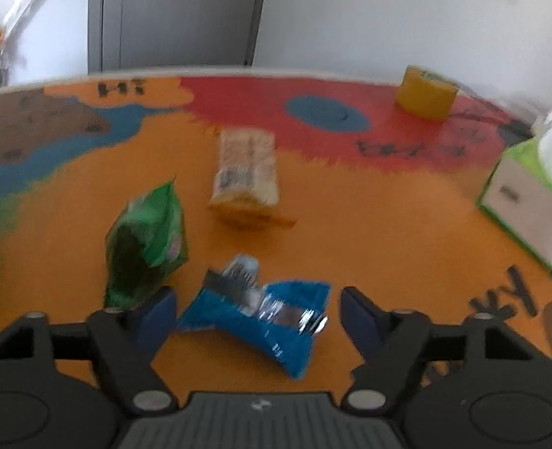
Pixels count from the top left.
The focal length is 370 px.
[request] Has the crumpled blue snack packet at pixel [263, 320] got more than 3.2in of space between it and the camera?
[reply] Yes.
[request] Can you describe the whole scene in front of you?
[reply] I see a painted tabletop, mostly orange with red, blue and brown areas and some dark markings. A crumpled shiny blue wrapper lies near my black gripper fingers, with a green wrapper to its left and a tan and orange-brown object behind it. Farther back there is a yellow object, and a green and white item sits at the right edge.
[request] So which is further, the painted orange table at pixel [385, 222] or pixel [373, 103]? Tell me briefly.
[reply] Pixel [373, 103] is further.
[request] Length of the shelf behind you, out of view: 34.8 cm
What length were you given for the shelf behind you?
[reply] The shelf's length was given as 34.8 cm.
[request] What distance is the point at pixel [246, 178] from the camera at? Tell me briefly.
[reply] Roughly 8.4in from the viewpoint.
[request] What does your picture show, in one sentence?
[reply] It shows my black gripper over a colourfully painted table with crumpled wrappers and a few other small objects on it.
[request] How much distance separates the camera from the green packet at pixel [146, 242]? Tell me briefly.
[reply] The depth is 5.6in.
